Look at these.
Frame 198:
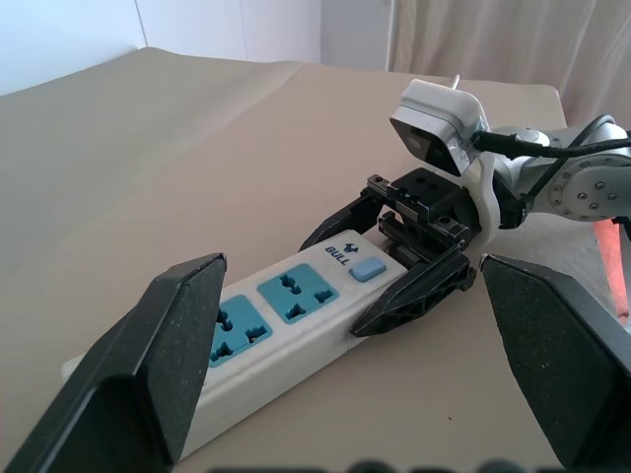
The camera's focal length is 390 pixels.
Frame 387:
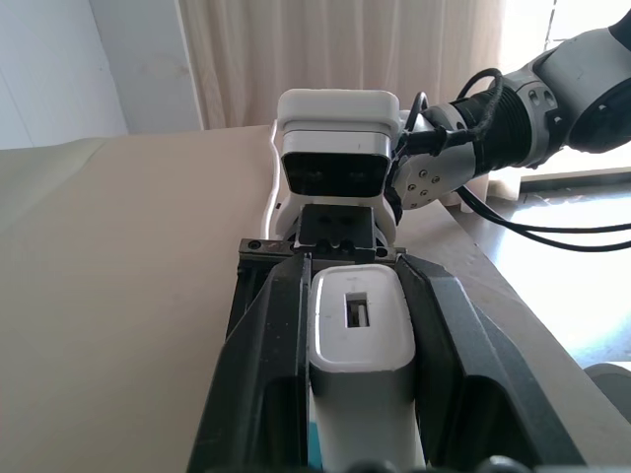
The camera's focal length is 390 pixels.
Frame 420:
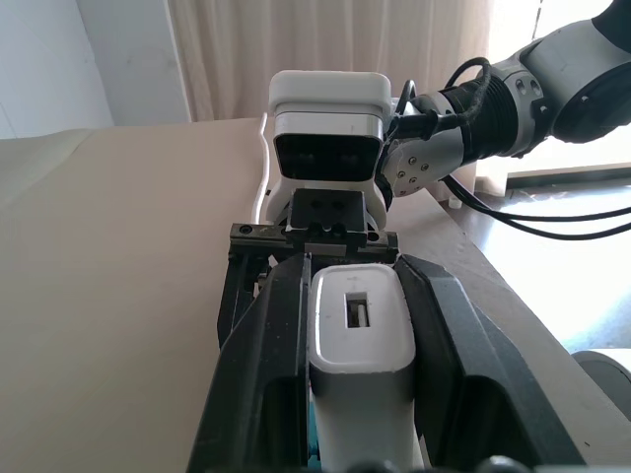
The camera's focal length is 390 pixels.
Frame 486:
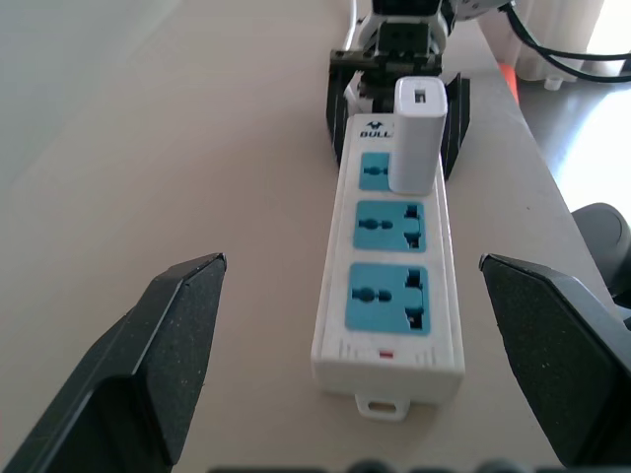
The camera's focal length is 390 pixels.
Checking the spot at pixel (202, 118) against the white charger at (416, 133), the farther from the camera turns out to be the spot at pixel (202, 118).
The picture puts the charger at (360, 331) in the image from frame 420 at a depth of 8 cm.
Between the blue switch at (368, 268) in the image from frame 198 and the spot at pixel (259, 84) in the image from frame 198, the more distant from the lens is the spot at pixel (259, 84) in the image from frame 198.
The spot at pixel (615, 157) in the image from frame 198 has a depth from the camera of 24 cm.
